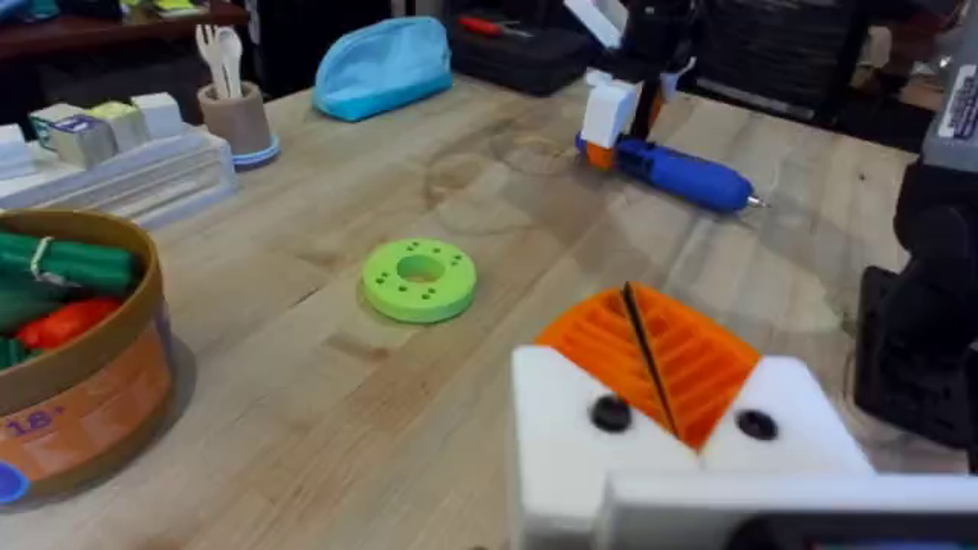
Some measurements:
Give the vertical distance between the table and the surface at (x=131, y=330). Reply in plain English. Its height is 84 mm.
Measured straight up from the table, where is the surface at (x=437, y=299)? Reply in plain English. Its height is 17 mm.
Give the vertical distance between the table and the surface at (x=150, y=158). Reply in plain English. It's 48 mm up.
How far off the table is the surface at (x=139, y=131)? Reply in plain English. It's 64 mm up.
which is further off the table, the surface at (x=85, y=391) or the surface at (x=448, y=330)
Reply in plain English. It's the surface at (x=85, y=391).
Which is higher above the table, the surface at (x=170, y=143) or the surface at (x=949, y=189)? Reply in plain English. The surface at (x=949, y=189) is higher.
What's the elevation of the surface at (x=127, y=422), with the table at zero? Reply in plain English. It's 33 mm up.
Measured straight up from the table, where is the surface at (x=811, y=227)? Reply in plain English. Its height is 0 mm.
